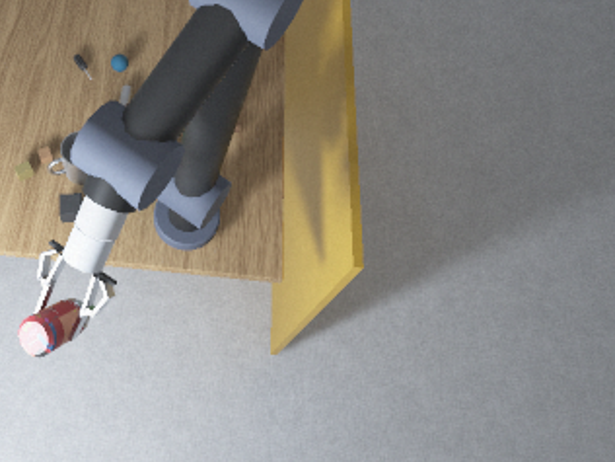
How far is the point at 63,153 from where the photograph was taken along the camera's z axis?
4.321 feet

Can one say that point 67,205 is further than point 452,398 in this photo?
No

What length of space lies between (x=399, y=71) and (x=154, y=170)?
1934mm

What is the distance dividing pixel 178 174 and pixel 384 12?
5.909 ft

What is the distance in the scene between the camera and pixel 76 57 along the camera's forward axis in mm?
1458

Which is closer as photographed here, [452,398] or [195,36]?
[195,36]

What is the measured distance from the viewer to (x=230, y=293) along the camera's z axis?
2.110 meters

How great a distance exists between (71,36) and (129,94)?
0.787ft

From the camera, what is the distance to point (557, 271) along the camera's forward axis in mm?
2415

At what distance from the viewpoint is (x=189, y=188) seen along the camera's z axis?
1.175 meters

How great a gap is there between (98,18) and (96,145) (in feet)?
2.839

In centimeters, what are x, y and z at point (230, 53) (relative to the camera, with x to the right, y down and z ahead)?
(-9.7, -22.8, 81.6)

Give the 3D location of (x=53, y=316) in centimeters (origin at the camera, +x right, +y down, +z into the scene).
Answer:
(-36.8, 12.7, 91.4)

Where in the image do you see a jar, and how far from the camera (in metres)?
(51, 328), 0.896 metres

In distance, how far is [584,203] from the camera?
2545mm

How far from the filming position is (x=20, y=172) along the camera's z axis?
51.55 inches

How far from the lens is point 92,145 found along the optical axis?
82.2cm
